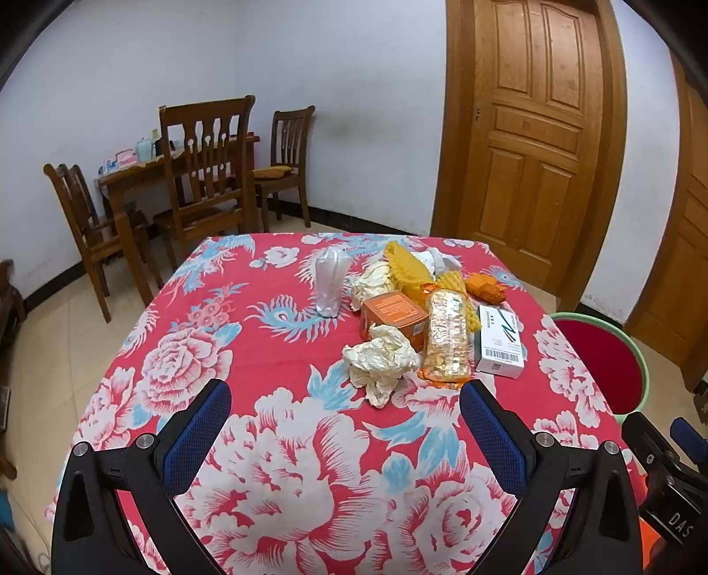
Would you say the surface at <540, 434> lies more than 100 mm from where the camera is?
No
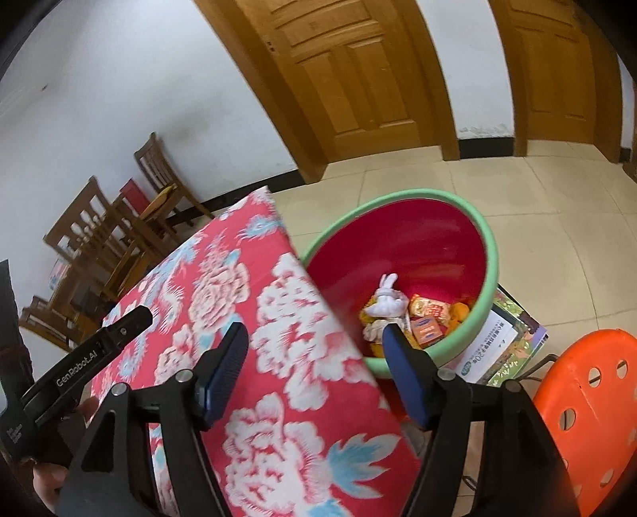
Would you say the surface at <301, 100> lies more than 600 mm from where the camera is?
Yes
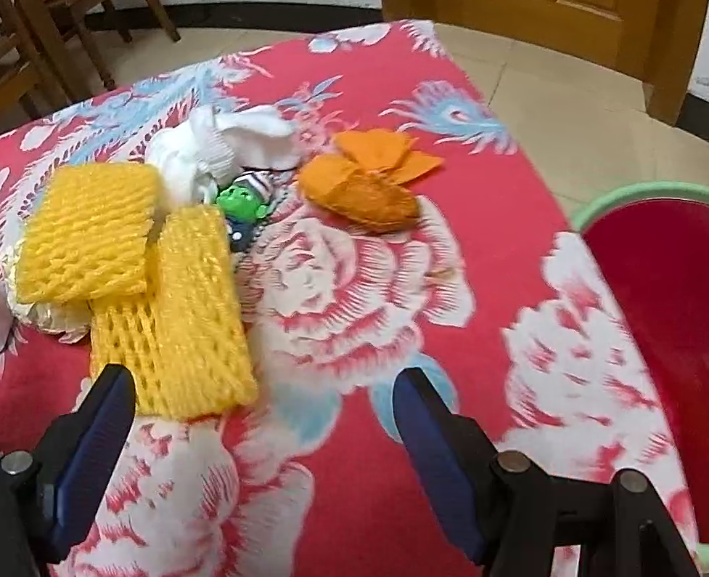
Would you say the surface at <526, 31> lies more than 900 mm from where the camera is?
Yes
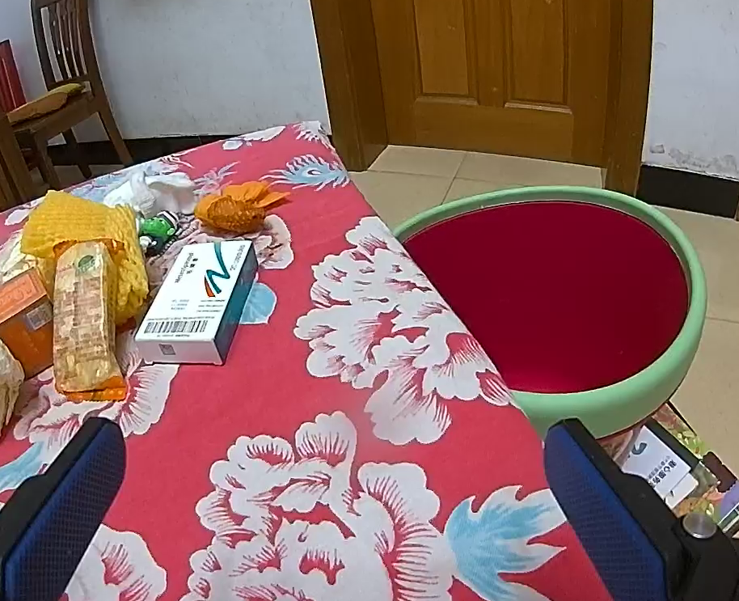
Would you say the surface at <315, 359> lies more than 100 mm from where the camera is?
Yes
